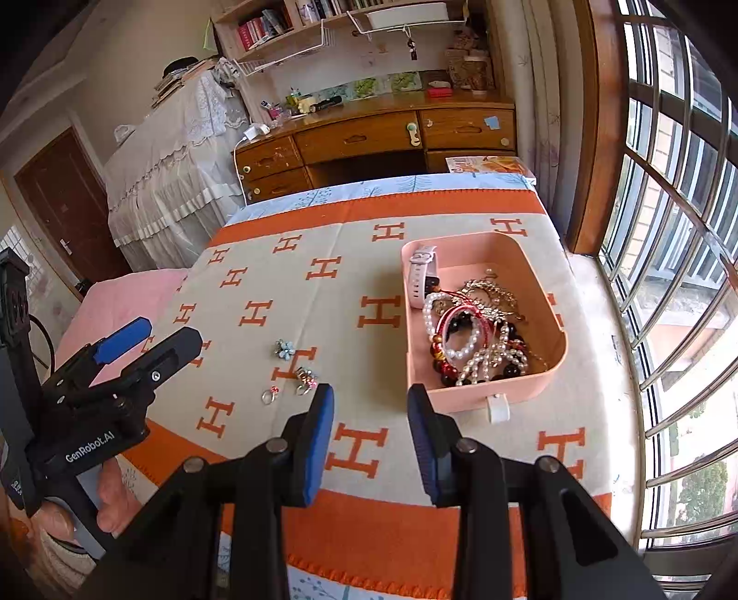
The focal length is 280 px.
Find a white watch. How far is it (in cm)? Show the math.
Position in the image: (424, 265)
Endpoints: (419, 308), (425, 246)
Apparent span = √((425 − 419)² + (308 − 246)²) = 62 px
Real span ≈ 6.2 cm
Distance from the camera = focal length × real span / apparent span = 280 × 6.2 / 62 = 28.0 cm
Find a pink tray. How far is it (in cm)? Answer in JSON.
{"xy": [465, 257], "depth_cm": 30.9}
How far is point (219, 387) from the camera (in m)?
0.297
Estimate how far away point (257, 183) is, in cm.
113.0
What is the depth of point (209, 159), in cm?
102.9
